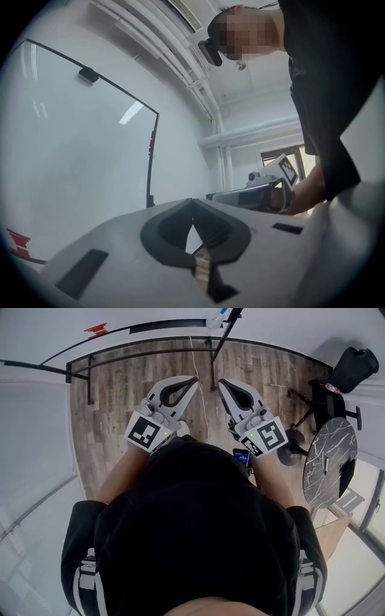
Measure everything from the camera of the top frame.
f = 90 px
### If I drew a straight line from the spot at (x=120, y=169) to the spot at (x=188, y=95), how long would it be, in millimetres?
Straight line: 2178 millimetres.

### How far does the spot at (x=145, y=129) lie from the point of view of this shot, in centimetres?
Somewhere near 52.4 centimetres.

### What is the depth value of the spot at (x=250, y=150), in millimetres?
Maybe 1749 millimetres.

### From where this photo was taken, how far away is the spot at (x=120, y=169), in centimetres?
Its depth is about 36.3 centimetres.

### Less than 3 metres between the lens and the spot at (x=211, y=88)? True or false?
True.

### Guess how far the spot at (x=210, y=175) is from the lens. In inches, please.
The camera is 80.8 inches from the spot at (x=210, y=175).

